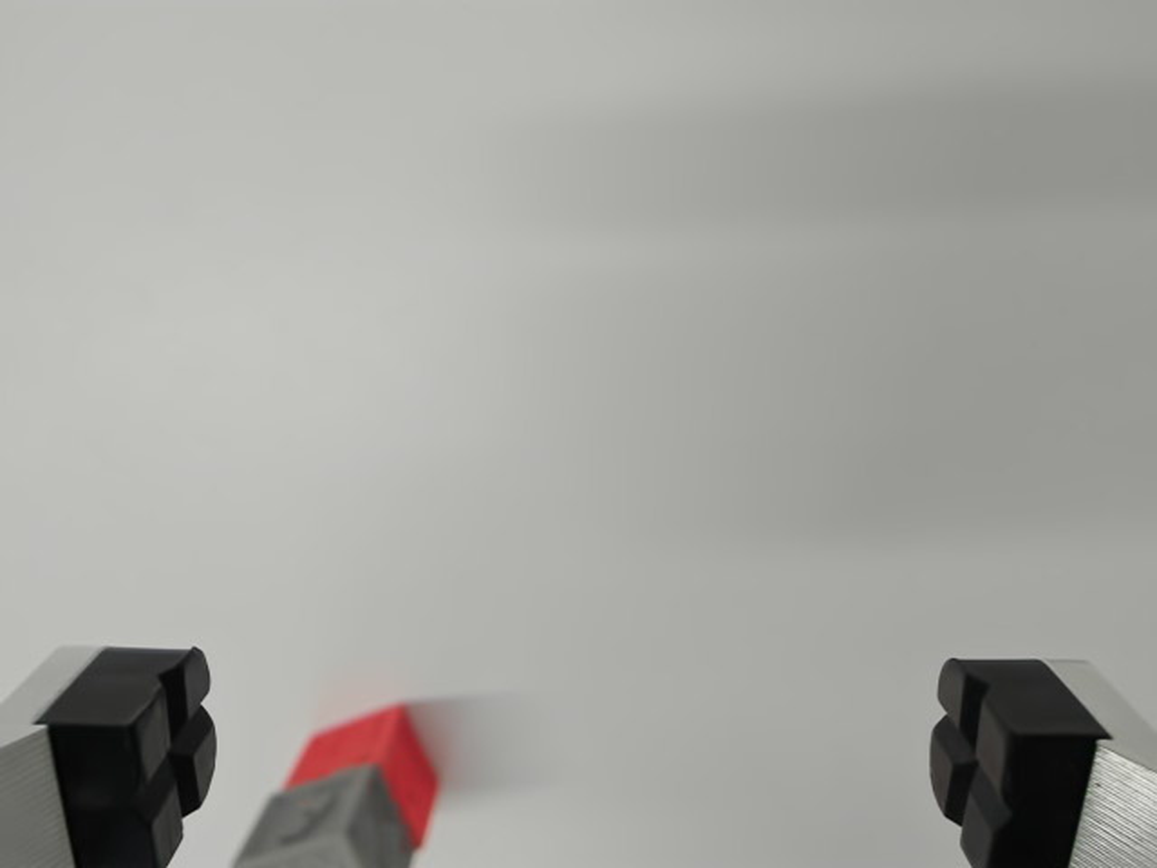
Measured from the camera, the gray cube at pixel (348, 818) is 398mm away.
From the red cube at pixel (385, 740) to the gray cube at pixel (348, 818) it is 61mm.
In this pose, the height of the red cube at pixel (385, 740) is 41mm.
